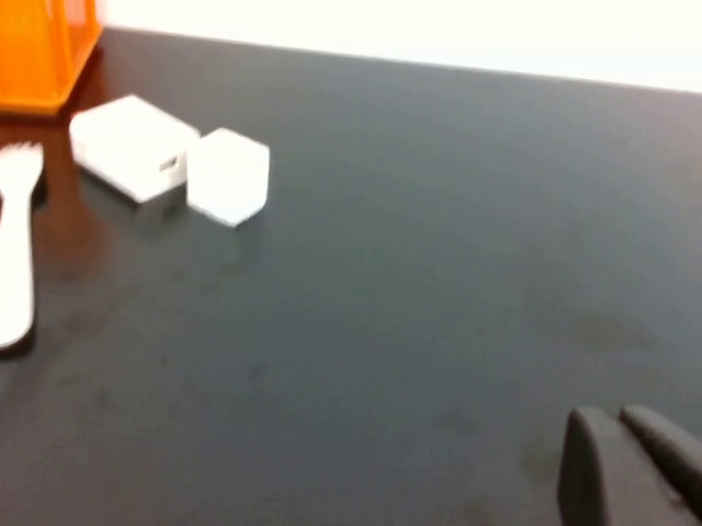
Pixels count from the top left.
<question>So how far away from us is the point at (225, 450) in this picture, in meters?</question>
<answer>0.252 meters</answer>
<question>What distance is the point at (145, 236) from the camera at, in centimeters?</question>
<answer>34.3 centimeters</answer>
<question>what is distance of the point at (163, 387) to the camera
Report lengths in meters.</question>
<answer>0.271 meters</answer>
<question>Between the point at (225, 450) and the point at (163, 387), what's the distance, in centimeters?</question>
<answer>4.0 centimeters</answer>
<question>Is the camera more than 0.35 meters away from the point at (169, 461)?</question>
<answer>No</answer>
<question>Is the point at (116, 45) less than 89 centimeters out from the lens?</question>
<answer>Yes</answer>
